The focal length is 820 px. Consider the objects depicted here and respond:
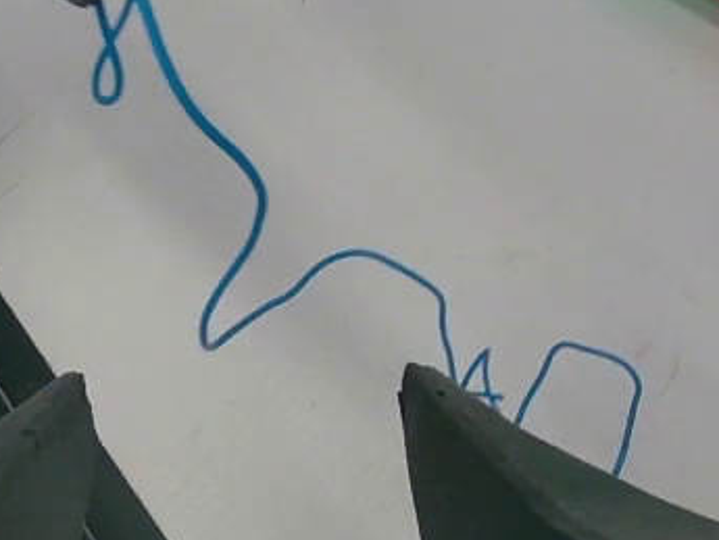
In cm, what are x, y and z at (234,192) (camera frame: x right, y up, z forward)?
(-7.5, 4.6, 48.0)

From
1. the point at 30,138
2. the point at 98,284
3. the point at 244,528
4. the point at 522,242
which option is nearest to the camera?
the point at 244,528

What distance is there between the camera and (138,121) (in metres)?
0.518

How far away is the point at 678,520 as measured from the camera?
0.277 ft

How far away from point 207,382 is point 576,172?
0.224 meters

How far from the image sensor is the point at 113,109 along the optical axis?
528 mm

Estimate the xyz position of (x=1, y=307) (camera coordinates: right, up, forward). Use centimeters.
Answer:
(-22.3, -2.3, 48.2)

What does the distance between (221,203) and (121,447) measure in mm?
153

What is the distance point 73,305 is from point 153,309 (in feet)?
0.174

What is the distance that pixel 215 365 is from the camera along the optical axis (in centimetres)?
43.6

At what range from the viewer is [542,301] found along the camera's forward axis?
0.417 metres

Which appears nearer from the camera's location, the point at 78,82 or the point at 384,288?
the point at 384,288

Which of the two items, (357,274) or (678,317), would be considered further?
(357,274)

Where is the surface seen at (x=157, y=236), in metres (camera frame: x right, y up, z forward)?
(-0.122, 0.020, 0.479)

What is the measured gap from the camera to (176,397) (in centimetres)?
43.3

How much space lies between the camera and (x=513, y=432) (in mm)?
112

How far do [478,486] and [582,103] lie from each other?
0.386m

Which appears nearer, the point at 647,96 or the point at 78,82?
the point at 647,96

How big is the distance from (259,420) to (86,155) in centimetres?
22.1

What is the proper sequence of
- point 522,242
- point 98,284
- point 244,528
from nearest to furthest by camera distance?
point 244,528
point 522,242
point 98,284

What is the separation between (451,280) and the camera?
0.431 m

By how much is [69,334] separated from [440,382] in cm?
37.4

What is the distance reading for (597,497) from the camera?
0.090m
